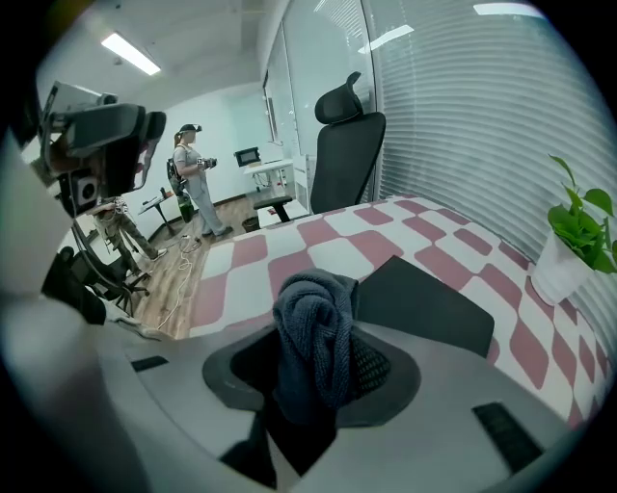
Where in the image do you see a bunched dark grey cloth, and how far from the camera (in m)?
(315, 331), 0.082 m

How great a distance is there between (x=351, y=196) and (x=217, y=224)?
2046 mm

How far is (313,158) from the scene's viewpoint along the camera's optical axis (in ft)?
2.932

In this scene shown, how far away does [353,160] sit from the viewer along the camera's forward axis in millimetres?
475

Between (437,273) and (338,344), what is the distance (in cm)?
17.6

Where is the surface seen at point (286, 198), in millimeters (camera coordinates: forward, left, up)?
(876, 143, 298)

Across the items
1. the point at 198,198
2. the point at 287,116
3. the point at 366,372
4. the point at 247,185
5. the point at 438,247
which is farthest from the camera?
the point at 247,185

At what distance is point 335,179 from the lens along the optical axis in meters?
0.611

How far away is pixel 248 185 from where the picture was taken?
3.174 m

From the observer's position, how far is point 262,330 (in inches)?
3.25

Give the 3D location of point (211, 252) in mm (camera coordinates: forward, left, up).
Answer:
(255, 193, -12)

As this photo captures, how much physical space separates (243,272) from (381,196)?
657mm

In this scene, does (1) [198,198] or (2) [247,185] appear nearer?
(1) [198,198]

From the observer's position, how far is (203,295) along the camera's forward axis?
0.173 metres

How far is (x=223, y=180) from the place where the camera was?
9.668 feet

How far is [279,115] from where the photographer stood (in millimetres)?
1612

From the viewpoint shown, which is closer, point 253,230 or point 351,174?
point 351,174

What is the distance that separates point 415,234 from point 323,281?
0.233m

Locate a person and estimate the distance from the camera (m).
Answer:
(192, 188), 1.455 m
